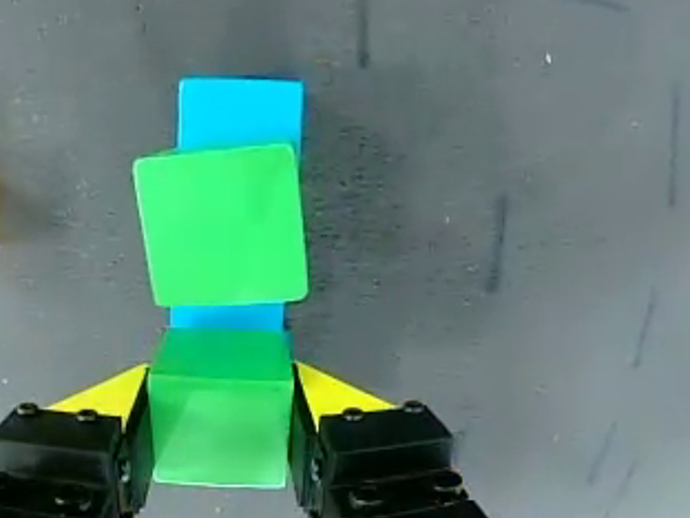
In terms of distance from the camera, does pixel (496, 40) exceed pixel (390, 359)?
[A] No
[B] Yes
A

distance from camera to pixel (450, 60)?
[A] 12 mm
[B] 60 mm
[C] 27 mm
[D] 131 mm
D

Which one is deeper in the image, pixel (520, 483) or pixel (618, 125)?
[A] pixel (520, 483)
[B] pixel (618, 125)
A

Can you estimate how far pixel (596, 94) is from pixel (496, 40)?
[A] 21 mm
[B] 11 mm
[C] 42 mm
C

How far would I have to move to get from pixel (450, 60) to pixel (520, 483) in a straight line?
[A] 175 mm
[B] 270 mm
A

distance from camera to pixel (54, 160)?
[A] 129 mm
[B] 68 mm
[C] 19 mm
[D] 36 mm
A

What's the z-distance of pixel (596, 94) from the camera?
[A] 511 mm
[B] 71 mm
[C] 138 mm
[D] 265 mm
C

